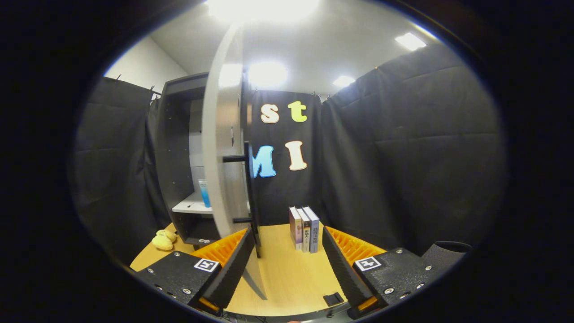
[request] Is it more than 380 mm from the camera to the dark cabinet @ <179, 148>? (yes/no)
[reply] Yes.
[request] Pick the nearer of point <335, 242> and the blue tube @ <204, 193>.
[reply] Point <335, 242> is nearer.
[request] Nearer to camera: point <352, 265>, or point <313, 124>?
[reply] The nearer one is point <352, 265>.
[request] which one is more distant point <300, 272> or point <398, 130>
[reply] It's point <398, 130>.
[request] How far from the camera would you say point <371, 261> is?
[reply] The camera is 65 mm from point <371, 261>.
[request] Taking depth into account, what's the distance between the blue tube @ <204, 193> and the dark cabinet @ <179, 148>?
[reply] Estimated: 306 mm.
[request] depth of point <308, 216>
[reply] That's 586 mm.
